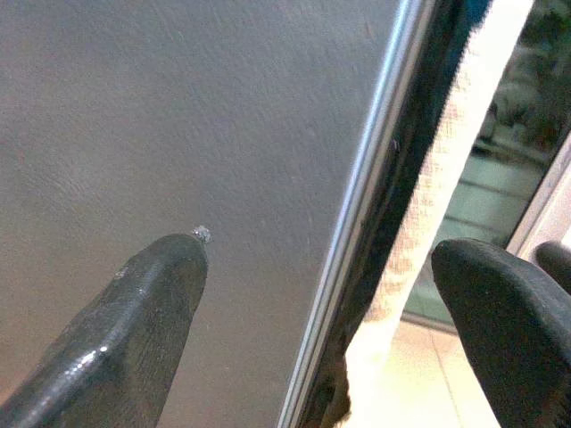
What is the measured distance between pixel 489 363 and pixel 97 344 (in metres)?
0.075

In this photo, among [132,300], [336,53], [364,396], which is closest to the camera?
[132,300]

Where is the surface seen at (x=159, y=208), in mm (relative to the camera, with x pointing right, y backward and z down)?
(-60, -163, -5)

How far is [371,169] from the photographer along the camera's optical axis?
0.146 meters

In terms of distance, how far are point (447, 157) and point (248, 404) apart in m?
0.172

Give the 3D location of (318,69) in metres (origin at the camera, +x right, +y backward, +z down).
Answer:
(0.009, -0.131, -0.055)

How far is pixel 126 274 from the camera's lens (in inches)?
2.83

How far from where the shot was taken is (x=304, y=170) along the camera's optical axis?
0.147 meters

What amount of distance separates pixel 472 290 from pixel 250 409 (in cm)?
17.4

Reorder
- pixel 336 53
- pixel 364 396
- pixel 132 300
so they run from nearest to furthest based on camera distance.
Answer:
1. pixel 132 300
2. pixel 336 53
3. pixel 364 396

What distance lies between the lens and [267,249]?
0.542 ft

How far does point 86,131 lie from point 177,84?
0.047 metres

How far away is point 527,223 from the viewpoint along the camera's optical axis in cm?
120.5

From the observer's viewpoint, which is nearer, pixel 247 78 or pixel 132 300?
pixel 132 300

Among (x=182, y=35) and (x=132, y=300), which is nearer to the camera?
(x=132, y=300)

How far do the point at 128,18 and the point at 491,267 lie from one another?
14.4 centimetres

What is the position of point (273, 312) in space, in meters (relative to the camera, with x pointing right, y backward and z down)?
(-0.010, -0.181, 0.046)

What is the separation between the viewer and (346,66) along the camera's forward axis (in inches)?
5.11

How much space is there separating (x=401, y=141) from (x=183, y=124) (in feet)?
0.286

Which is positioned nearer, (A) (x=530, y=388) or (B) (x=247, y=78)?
(A) (x=530, y=388)

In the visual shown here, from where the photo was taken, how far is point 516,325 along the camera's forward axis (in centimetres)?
6.8

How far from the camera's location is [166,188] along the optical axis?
0.158 m

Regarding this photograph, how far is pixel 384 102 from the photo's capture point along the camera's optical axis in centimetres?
13.5
